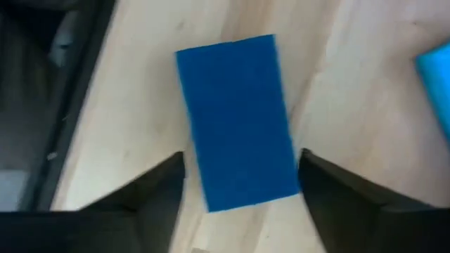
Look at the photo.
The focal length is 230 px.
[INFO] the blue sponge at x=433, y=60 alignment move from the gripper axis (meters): 0.13 to the right, 0.04 up
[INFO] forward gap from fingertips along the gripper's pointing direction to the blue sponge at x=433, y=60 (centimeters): 7
